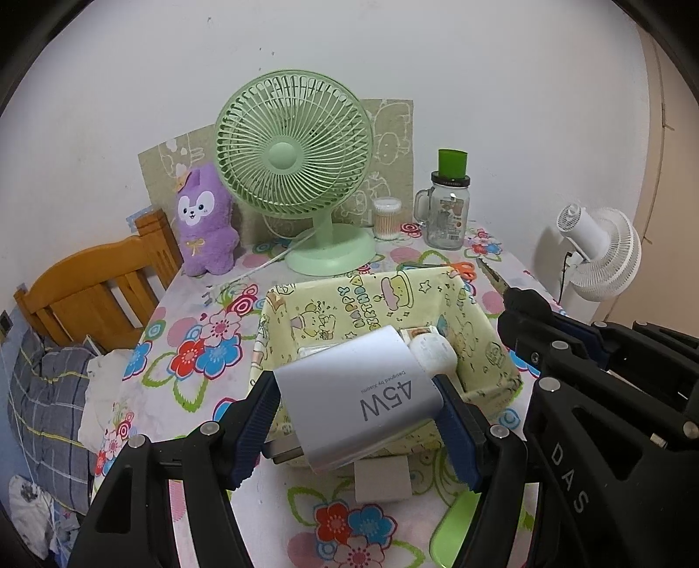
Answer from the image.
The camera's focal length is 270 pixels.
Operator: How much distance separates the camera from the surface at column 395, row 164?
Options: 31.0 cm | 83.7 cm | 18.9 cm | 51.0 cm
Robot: 51.0 cm
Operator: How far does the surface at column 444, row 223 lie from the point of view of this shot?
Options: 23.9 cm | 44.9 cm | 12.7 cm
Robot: 44.9 cm
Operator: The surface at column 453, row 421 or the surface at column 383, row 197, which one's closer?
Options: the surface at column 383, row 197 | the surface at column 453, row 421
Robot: the surface at column 453, row 421
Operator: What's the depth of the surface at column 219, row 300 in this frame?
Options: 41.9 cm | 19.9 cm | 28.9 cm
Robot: 41.9 cm
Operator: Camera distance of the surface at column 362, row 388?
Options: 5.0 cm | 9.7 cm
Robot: 9.7 cm
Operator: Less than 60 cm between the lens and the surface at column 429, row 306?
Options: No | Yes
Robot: Yes
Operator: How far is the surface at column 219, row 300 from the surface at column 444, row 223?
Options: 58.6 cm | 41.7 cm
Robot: 41.7 cm
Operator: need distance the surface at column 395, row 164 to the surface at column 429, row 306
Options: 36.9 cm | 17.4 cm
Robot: 36.9 cm
